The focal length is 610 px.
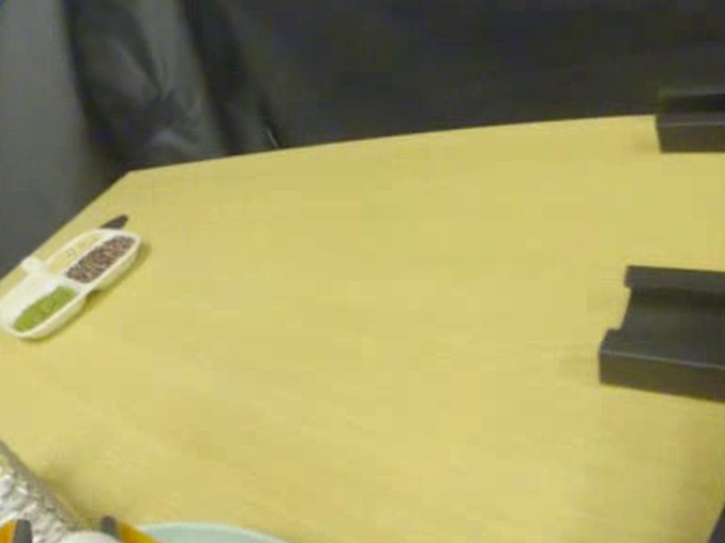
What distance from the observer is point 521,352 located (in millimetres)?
286

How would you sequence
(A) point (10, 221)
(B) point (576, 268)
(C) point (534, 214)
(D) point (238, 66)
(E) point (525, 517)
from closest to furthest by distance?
(E) point (525, 517) → (B) point (576, 268) → (C) point (534, 214) → (A) point (10, 221) → (D) point (238, 66)

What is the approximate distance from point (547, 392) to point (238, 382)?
7.11 inches

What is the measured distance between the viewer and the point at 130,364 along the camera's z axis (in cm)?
41.2

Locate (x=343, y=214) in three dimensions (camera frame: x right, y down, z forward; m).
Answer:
(-0.014, -0.051, 0.487)

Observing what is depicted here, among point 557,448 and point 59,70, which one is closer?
point 557,448

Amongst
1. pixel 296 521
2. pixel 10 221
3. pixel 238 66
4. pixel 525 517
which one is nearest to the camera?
pixel 525 517

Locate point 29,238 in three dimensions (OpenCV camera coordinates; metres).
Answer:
(-0.502, -0.062, 0.833)

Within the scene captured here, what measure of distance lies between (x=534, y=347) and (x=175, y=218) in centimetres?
48.0

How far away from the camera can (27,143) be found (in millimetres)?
820

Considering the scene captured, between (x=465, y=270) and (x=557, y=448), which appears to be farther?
(x=465, y=270)

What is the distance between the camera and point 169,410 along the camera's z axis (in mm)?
345

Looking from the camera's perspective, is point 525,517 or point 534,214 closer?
point 525,517

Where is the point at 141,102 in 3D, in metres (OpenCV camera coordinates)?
(-0.353, -0.334, 0.955)

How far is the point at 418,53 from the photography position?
968 mm

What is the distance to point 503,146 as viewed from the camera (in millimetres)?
472

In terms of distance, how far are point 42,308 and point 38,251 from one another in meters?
0.297

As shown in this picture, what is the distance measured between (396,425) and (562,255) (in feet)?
0.469

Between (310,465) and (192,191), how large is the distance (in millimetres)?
519

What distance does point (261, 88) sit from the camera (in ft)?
3.730

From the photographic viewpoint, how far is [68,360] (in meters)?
0.455

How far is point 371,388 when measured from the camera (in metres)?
0.304

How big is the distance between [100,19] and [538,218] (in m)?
0.872
